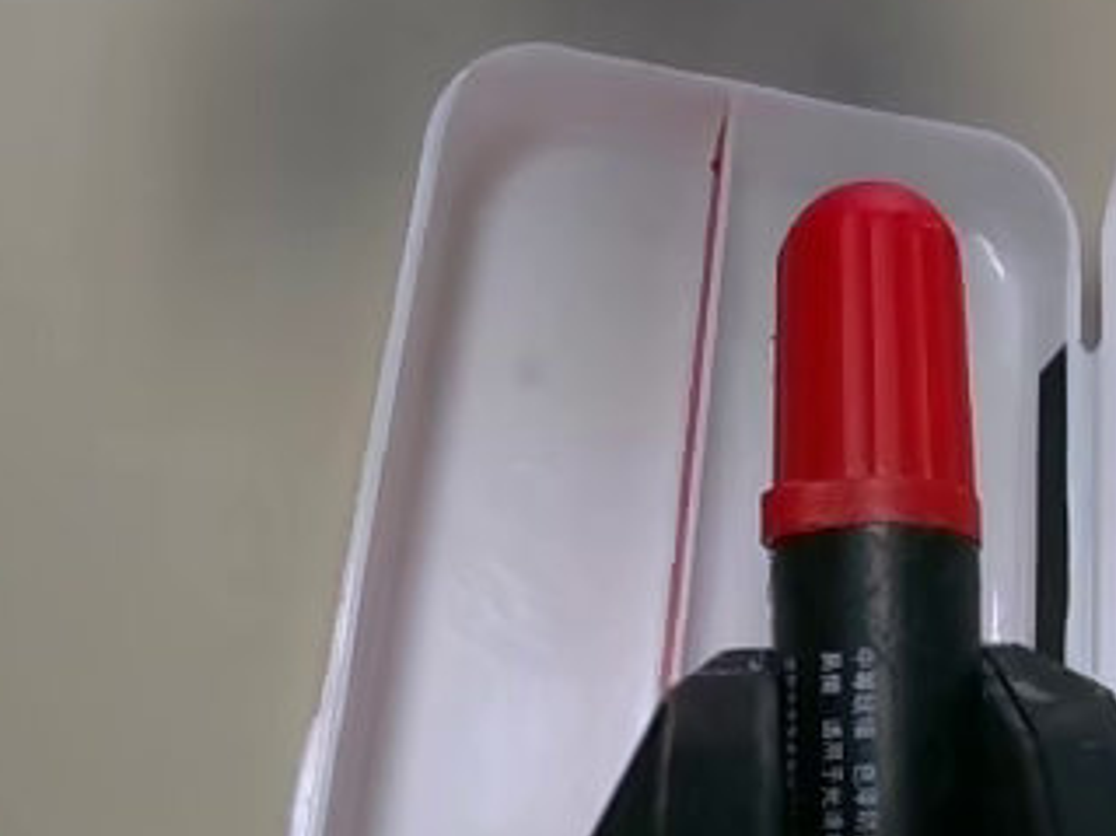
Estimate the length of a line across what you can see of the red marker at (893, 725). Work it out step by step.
Physical size ≈ 1.4 cm
Edges: (786, 728), (972, 724)
Size in pixels = sqrt((972 - 786)^2 + (728 - 724)^2) = 186 px
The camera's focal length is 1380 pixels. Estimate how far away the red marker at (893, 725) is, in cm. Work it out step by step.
Distance = focal length * physical size / size in pixels = 1380 * 1.4 / 186 = 10.4 cm
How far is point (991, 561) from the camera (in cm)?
17.6
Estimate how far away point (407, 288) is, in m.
0.169
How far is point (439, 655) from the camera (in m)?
0.161
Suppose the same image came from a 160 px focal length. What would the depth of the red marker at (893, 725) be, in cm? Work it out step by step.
Distance = focal length * physical size / size in pixels = 160 * 1.4 / 186 = 1.2 cm
